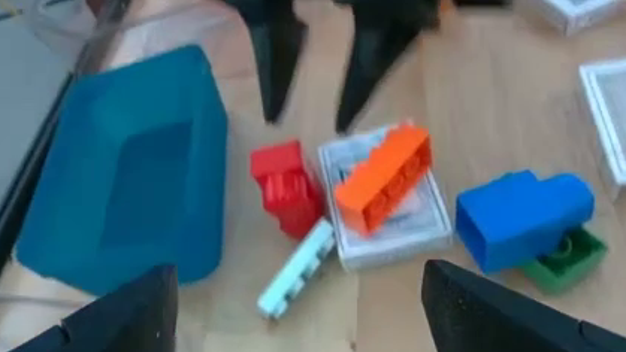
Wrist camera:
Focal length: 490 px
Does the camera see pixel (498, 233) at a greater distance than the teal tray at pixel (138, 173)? No
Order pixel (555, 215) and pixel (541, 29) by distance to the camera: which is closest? Pixel (555, 215)
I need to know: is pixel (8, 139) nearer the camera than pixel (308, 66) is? No
